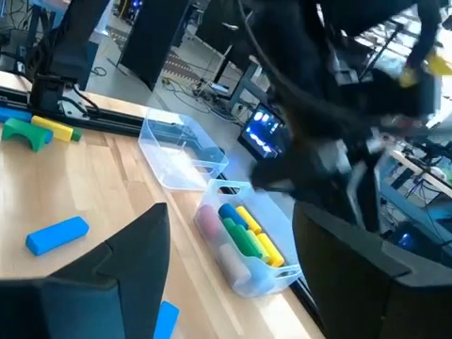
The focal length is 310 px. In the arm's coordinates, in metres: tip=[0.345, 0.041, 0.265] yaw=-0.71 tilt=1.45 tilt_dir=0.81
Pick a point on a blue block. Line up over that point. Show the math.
Blue block: pixel (60, 234)
Where the gripper would land: below the picture
Error right in the picture ≈ -0.095 m
Error up in the picture ≈ 0.219 m
Picture right, in the arm's axes = (cos(yaw), sin(yaw)) = (cos(-0.71), sin(-0.71)) = (0.758, -0.652)
Picture up, in the arm's axes = (-sin(yaw), cos(yaw)) = (0.652, 0.758)
Move = error right × picture right + error up × picture up = -0.095 × (0.758, -0.652) + 0.219 × (0.652, 0.758) = (0.071, 0.228) m
New position = tip + move = (0.345, 0.041) + (0.071, 0.228) = (0.416, 0.269) m
Length of the move = √(0.071² + 0.228²) = 0.239 m
Already lined up (within 0.02 m)? 0.239 ≥ 0.02, so no
